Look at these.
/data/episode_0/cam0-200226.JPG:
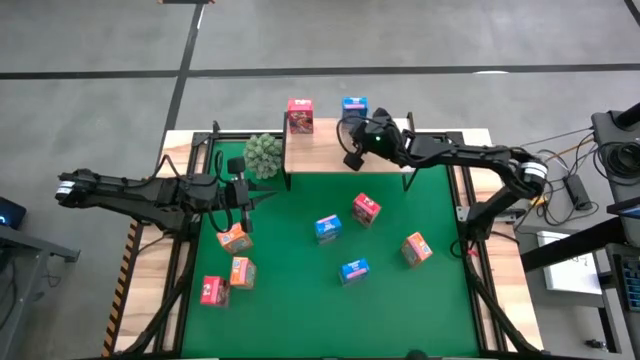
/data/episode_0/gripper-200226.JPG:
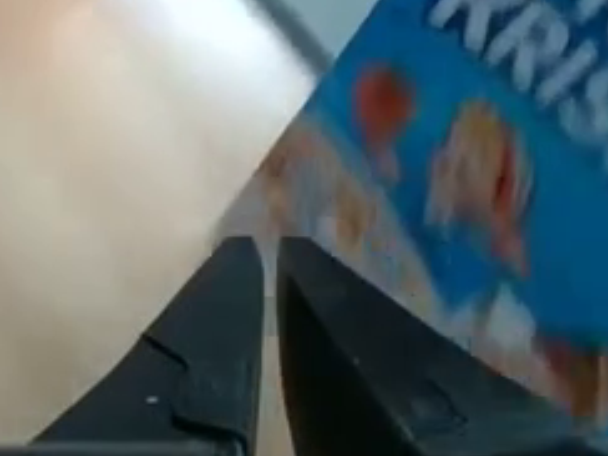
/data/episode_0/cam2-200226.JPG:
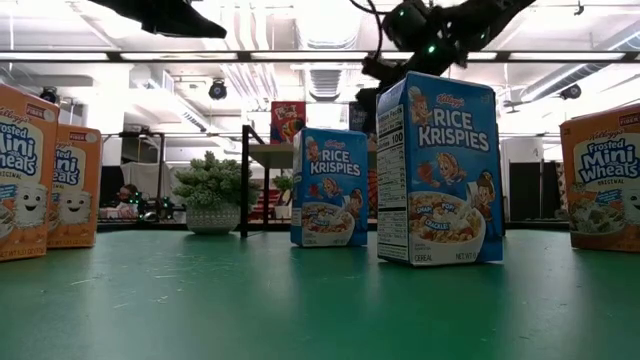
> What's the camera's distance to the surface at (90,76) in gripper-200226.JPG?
175 mm.
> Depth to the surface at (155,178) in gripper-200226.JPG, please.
169 mm.
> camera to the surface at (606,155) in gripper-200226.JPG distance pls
102 mm.
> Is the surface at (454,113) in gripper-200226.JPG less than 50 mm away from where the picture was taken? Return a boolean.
False
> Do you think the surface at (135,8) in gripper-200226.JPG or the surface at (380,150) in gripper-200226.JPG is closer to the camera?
The surface at (380,150) in gripper-200226.JPG.
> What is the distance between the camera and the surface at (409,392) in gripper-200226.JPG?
68 mm.
